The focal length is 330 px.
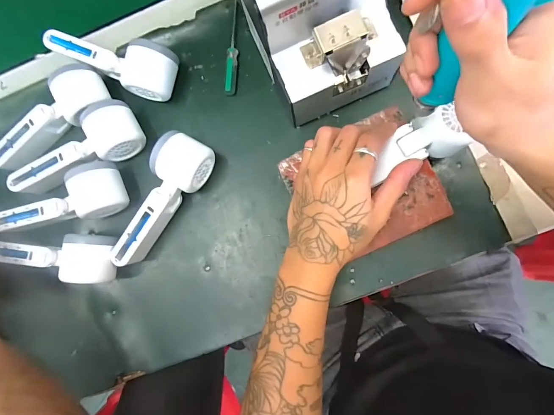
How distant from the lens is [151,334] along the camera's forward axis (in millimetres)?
406

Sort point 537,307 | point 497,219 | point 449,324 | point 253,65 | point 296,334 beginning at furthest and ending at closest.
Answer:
1. point 537,307
2. point 449,324
3. point 253,65
4. point 497,219
5. point 296,334

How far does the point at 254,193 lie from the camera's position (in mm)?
400

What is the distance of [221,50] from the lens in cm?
41.9

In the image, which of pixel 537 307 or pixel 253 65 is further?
pixel 537 307

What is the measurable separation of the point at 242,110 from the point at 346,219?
0.695ft

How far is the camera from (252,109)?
0.411 m

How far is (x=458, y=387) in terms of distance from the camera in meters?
0.342

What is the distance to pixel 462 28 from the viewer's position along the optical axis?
0.154 metres

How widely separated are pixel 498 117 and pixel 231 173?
0.942ft

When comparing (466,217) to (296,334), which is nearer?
(296,334)

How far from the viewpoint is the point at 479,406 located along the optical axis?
1.018 ft

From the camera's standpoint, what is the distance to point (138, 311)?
410 mm

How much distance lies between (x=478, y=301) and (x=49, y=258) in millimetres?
586

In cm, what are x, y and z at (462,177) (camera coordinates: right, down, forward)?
(21.4, -3.5, 37.7)

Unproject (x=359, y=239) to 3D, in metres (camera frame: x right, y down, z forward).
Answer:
(0.075, 0.029, 0.298)

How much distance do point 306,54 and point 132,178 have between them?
0.262 m

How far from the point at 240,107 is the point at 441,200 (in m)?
0.259

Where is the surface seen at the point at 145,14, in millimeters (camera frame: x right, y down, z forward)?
(-169, -247, 418)

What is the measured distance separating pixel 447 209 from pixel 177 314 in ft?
1.103

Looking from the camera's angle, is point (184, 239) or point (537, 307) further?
point (537, 307)

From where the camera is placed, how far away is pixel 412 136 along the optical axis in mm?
331

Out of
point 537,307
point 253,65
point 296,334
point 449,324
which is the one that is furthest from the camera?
point 537,307
